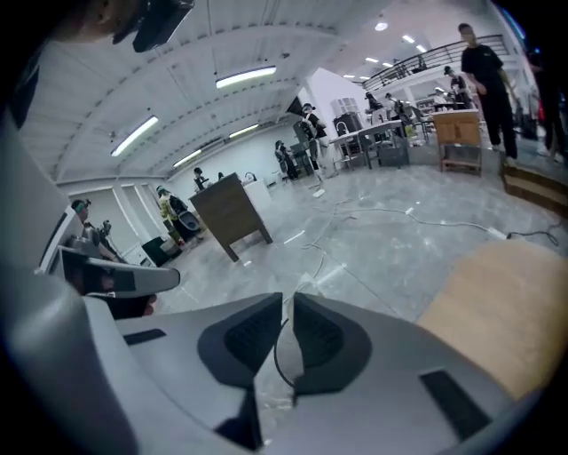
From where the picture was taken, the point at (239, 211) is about 1145 millimeters away.
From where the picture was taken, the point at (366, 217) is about 1043 millimeters away.
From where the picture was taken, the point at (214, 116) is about 2886 millimeters away.
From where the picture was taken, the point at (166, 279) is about 119 millimeters away.
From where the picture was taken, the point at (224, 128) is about 3747 millimeters away.
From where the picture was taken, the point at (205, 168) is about 4555 millimeters away.
